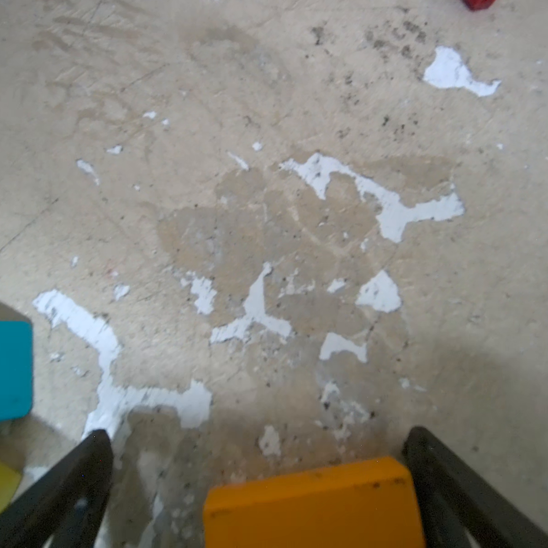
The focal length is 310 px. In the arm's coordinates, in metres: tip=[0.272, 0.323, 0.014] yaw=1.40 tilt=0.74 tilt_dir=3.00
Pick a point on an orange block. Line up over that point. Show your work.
Orange block: pixel (312, 503)
Going straight down, the gripper lands at: (253, 445)
Error right in the image ≈ 0.016 m
Error up in the image ≈ -0.008 m
Image right, in the arm's axes = (cos(yaw), sin(yaw)) = (cos(1.40), sin(1.40)) = (0.170, 0.985)
Image up, in the arm's axes = (-sin(yaw), cos(yaw)) = (-0.985, 0.170)
Move = error right · image right + error up · image up = 0.016 · (0.170, 0.985) + (-0.008) · (-0.985, 0.170) = (0.011, 0.014) m
Goal = tip + move = (0.272, 0.323) + (0.011, 0.014) = (0.283, 0.337) m
Length of the move = √(0.011² + 0.014²) = 0.018 m
Lined up before the move (within 0.02 m)? 0.018 < 0.02, so yes
